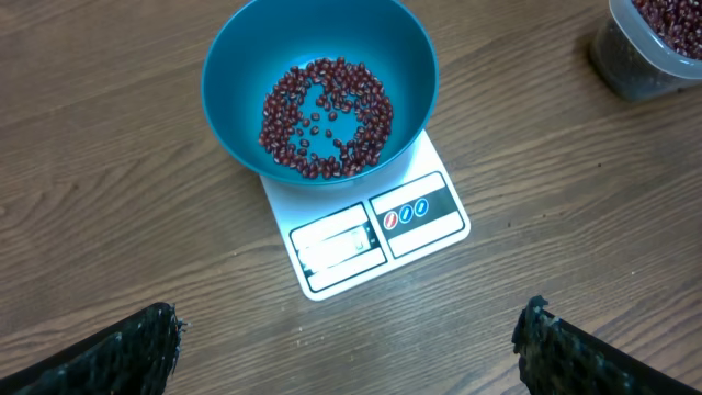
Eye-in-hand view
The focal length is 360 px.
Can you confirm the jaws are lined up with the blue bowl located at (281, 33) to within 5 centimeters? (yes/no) no
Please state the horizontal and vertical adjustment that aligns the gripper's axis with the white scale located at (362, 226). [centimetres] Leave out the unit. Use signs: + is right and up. 1, -8
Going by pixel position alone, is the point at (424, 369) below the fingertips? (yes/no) yes
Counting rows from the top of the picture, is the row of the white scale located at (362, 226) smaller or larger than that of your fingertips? smaller
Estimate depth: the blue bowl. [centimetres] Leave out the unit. 30
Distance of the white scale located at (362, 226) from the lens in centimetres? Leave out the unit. 30
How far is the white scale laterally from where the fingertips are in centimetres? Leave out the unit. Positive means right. 1
